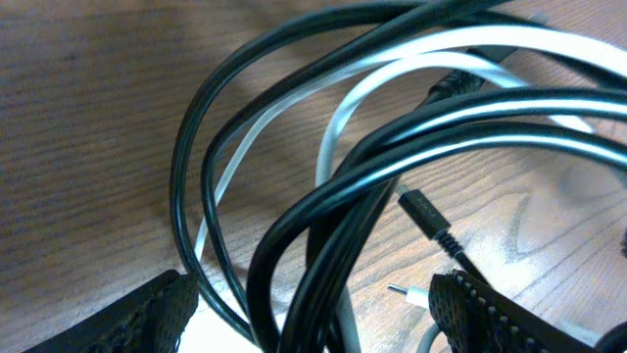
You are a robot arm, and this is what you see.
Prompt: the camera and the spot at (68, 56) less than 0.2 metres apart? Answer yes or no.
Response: yes

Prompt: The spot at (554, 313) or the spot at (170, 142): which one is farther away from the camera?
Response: the spot at (554, 313)

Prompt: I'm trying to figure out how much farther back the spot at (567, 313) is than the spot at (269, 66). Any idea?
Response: 0.117 metres

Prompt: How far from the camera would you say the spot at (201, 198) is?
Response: 0.146 metres

